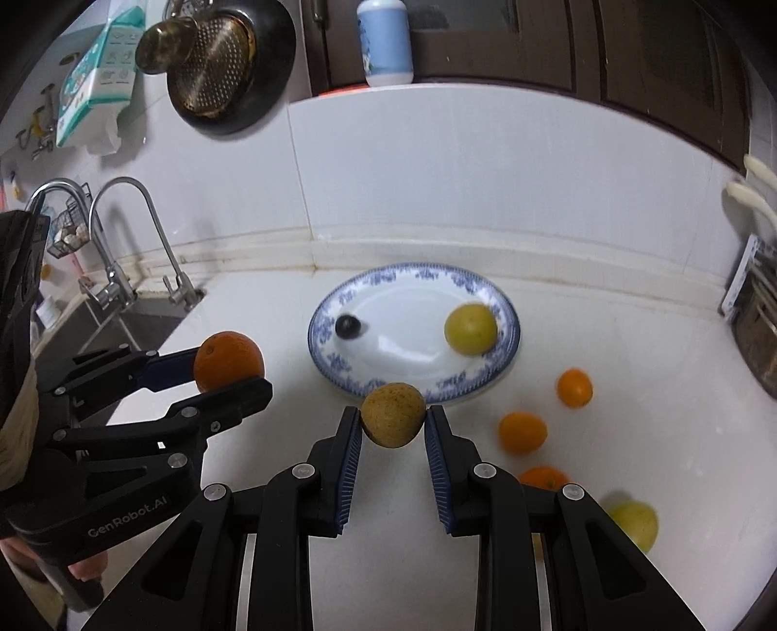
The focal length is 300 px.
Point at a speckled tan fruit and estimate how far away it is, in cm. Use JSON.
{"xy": [395, 408], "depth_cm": 11.1}
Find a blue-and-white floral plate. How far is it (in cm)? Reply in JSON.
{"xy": [403, 305], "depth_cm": 34.2}
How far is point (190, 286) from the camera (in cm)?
41.3
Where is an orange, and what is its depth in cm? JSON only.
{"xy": [228, 358], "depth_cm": 12.6}
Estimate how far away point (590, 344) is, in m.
0.276
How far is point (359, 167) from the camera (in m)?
0.331
